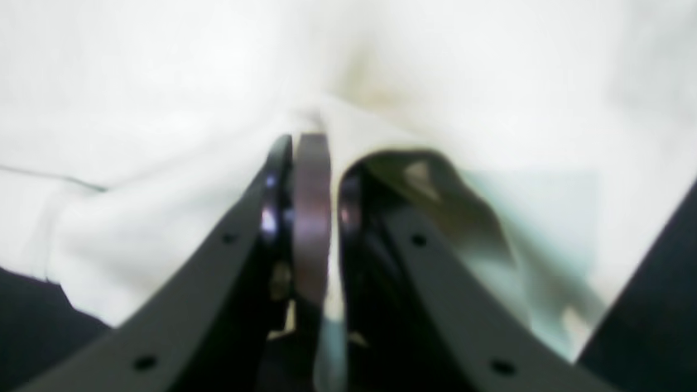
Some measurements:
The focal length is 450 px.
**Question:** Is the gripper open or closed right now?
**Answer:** It looks closed.

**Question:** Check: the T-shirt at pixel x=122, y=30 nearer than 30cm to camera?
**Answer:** yes

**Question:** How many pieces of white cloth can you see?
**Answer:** There appears to be one piece of white cloth.

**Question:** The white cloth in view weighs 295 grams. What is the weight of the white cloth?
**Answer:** 295 grams

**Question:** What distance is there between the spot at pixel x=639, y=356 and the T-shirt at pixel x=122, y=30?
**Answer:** around 20.9cm

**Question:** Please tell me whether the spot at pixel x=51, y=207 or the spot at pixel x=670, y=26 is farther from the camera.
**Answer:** the spot at pixel x=51, y=207

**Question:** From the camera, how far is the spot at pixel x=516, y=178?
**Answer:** around 13.9cm

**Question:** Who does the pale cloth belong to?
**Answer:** I can't tell who owns it from the photo.

